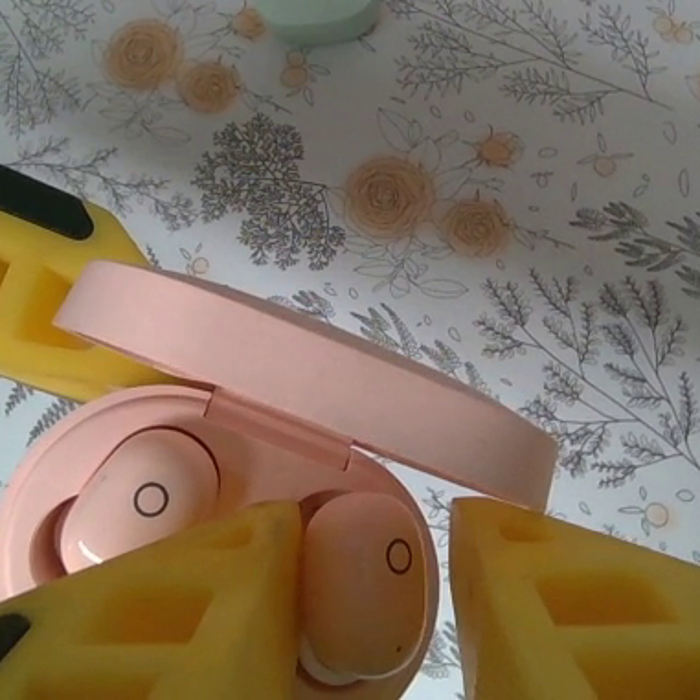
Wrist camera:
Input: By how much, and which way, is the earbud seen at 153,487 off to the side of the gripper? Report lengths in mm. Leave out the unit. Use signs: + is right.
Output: -27
